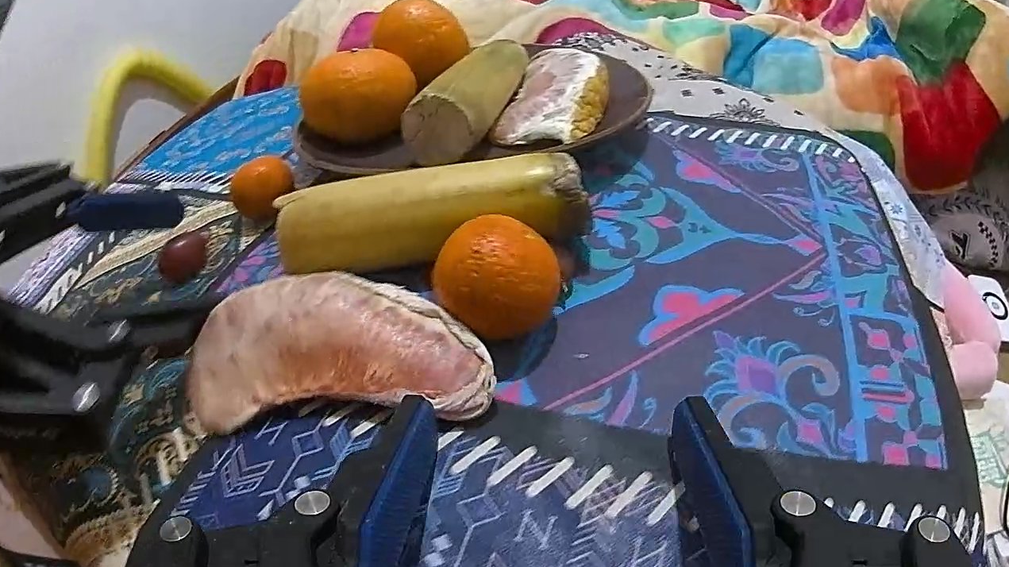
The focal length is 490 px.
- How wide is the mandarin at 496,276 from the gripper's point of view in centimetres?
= 3.6
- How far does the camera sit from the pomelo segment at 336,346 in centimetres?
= 12.5
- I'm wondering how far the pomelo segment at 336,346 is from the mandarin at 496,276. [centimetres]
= 4.8
